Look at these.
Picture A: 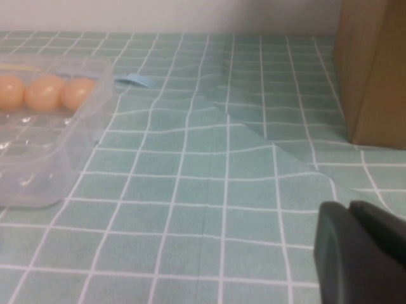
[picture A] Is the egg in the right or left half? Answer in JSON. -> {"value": "left"}
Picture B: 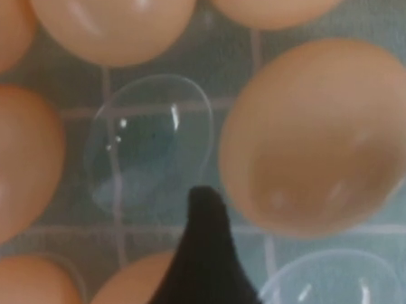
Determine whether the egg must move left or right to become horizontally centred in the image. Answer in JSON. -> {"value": "left"}
